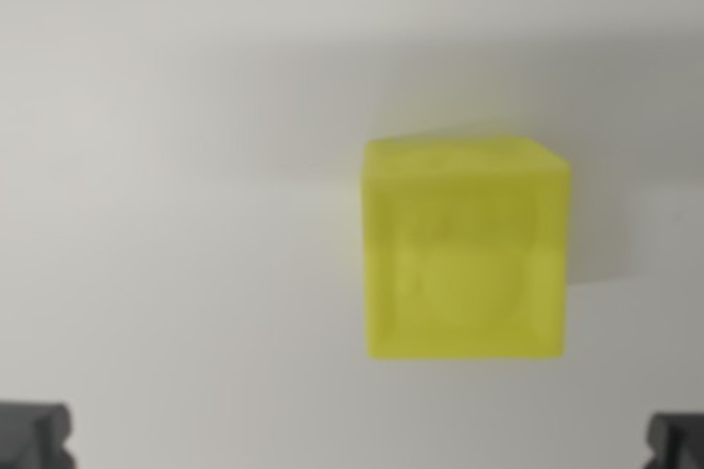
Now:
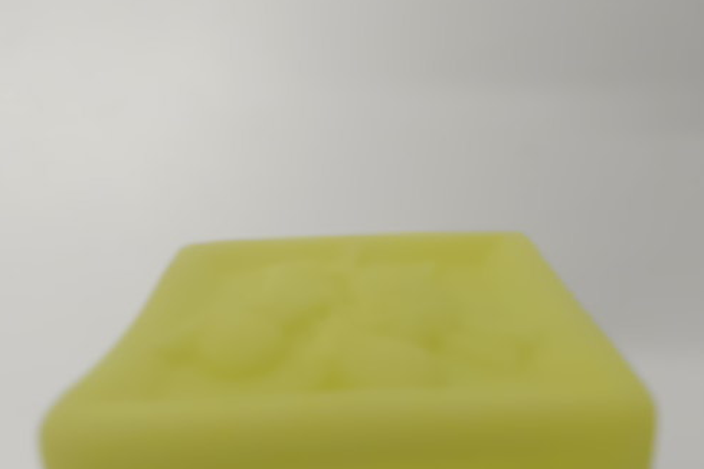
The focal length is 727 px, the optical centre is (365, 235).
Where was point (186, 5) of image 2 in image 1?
[176, 13]
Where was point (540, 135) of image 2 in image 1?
[696, 197]
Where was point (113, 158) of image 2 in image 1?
[72, 236]
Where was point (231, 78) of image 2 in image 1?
[243, 119]
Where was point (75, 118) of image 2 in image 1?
[17, 179]
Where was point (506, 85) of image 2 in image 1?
[647, 125]
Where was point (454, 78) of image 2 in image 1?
[571, 115]
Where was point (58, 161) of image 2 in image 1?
out of view
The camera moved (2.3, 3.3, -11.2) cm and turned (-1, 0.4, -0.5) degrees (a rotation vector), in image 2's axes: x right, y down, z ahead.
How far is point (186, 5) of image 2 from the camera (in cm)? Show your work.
Match in image 1: (176, 13)
Lens distortion: small
Corrected for the turn = (176, 13) rotated by (1, -0.4, 0.5) degrees = (172, -3)
Parallax in x = 172 - 186 = -14 px
Pixels from centre = 172 - 365 = -193 px
Depth = (focal length × move right - pixels from centre × move ahead) / parallax = (727 × 2.3 - (-193) × (-11.2)) / (-14) = (1672.1 - 2161.6) / (-14) = -489.5 / (-14) = 35.0 cm
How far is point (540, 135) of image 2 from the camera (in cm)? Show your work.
Match in image 1: (696, 197)
Lens distortion: small
Corrected for the turn = (696, 197) rotated by (1, -0.4, 0.5) degrees = (691, 187)
Parallax in x = 691 - 540 = 151 px
Pixels from centre = 691 - 365 = 326 px
Depth = (focal length × move right - pixels from centre × move ahead) / parallax = (727 × 2.3 - 326 × (-11.2)) / 151 = (1672.1 - (-3651.2)) / 151 = 5323.3 / 151 = 35.3 cm
